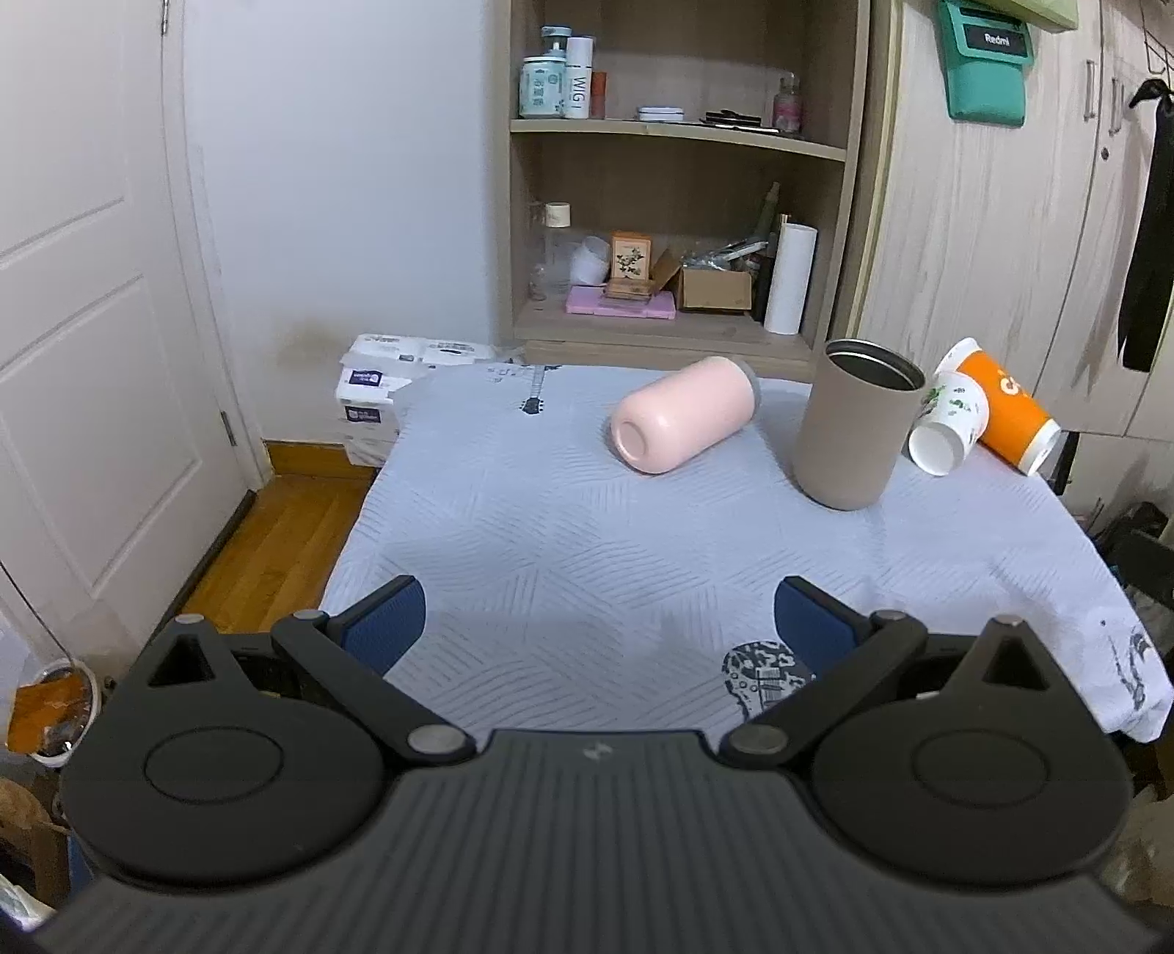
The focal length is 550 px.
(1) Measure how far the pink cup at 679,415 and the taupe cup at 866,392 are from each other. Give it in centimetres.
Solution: 12.6 cm
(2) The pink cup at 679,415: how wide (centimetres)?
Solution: 5.8 cm
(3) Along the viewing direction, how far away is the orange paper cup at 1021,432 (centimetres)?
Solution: 39.1 cm
